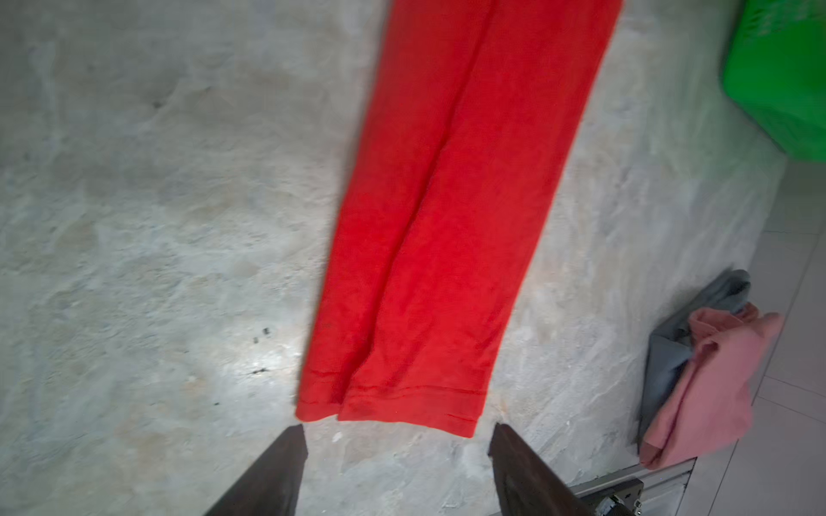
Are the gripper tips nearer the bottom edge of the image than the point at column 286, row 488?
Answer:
no
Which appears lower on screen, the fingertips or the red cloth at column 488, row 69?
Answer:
the fingertips
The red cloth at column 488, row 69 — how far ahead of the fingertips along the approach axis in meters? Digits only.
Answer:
0.194
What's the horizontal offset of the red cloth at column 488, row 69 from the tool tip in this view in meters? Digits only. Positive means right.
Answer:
0.068
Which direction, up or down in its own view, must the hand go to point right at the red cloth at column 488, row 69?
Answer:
up
